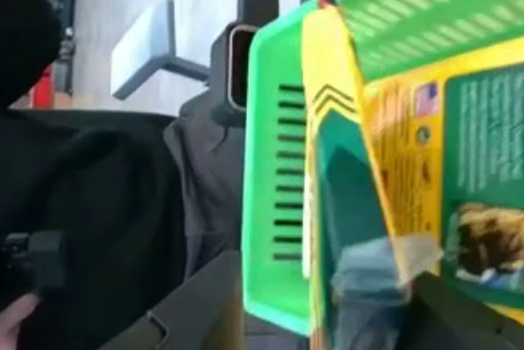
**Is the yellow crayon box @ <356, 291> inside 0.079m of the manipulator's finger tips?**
Yes.

